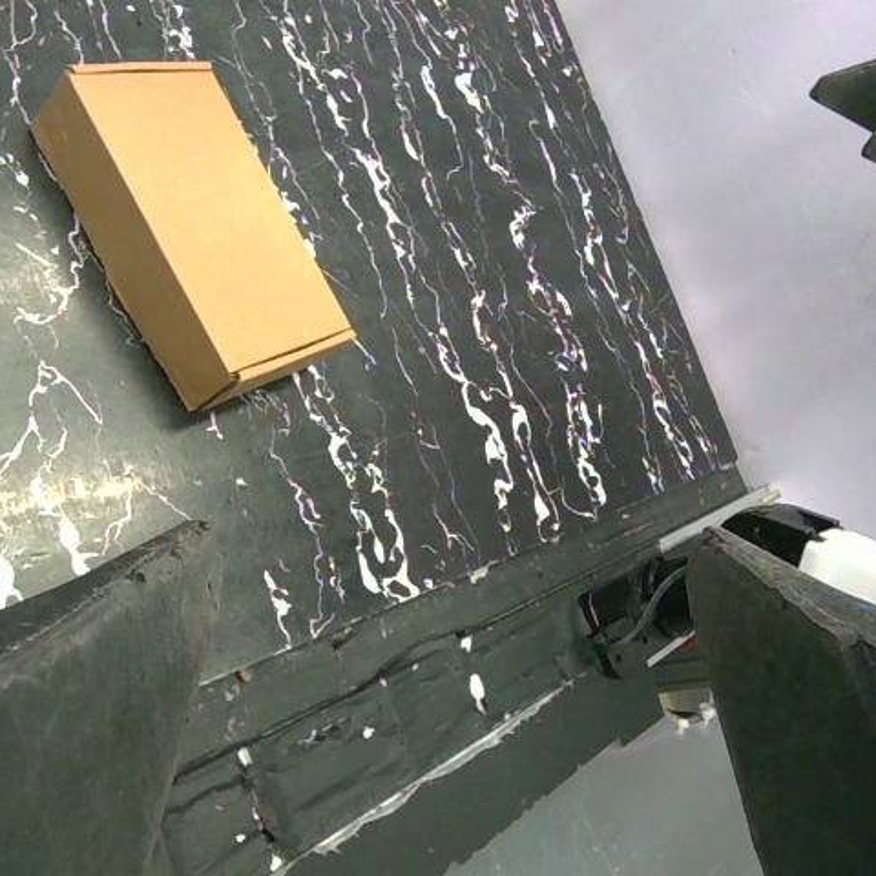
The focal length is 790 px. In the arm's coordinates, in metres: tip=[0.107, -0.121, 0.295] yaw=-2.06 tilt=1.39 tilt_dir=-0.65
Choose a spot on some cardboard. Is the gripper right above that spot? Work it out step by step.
Cardboard: pixel (218, 281)
Where the gripper would land: (12, 698)
Error right in the picture ≈ 0.037 m
Error up in the picture ≈ 0.211 m
Picture right, in the arm's axes = (cos(yaw), sin(yaw)) = (cos(-2.06), sin(-2.06)) = (-0.470, -0.883)
Picture up, in the arm's axes = (-sin(yaw), cos(yaw)) = (0.883, -0.470)
Move = error right * picture right + error up * picture up = 0.037 * (-0.470, -0.883) + 0.211 * (0.883, -0.470) = (0.169, -0.132) m
Target = tip + move = (0.107, -0.121) + (0.169, -0.132) = (0.276, -0.253) m
Length of the move = sqrt(0.169^2 + (-0.132)^2) = 0.214 m
Lined up (within 0.02 m)? 0.214 >= 0.02, so no
